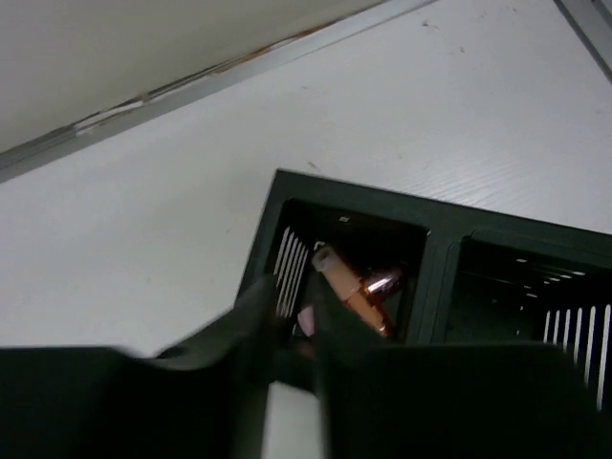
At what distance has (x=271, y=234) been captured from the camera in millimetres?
196

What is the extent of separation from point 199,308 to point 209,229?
0.07 metres

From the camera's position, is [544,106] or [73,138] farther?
[73,138]

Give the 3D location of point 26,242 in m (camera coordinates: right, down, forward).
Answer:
(-0.283, 0.010, 0.375)

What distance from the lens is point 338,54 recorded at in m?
0.36

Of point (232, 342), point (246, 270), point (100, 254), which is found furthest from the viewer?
point (100, 254)

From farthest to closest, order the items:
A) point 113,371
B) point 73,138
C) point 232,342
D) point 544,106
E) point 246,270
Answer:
1. point 73,138
2. point 544,106
3. point 246,270
4. point 232,342
5. point 113,371

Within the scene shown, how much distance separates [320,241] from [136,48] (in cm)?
26.2

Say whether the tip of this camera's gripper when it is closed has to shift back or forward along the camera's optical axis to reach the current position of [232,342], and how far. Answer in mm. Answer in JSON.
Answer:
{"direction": "back", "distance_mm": 69}

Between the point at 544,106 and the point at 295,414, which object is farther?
the point at 544,106

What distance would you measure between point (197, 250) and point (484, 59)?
12.24 inches

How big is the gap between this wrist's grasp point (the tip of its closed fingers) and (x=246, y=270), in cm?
5.3

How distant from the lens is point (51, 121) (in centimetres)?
40.1

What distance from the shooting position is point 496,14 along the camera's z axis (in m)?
0.35

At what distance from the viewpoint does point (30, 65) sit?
13.30 inches

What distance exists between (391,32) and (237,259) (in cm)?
26.0

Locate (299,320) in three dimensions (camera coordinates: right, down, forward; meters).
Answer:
(-0.006, 0.065, 0.277)

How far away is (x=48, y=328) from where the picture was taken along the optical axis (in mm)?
348

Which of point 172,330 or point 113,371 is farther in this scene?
point 172,330

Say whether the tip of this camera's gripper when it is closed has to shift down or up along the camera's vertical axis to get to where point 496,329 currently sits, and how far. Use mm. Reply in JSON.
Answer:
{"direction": "down", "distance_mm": 48}

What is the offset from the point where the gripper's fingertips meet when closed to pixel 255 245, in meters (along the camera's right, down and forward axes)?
(-0.022, -0.012, 0.048)

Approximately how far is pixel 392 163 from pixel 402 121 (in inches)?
1.63

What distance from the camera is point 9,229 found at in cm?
38.3

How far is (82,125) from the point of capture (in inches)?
15.90

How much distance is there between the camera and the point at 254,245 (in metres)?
0.20

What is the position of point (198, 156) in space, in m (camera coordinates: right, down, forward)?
(-0.106, -0.073, 0.365)

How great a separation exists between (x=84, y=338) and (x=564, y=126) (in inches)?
17.95
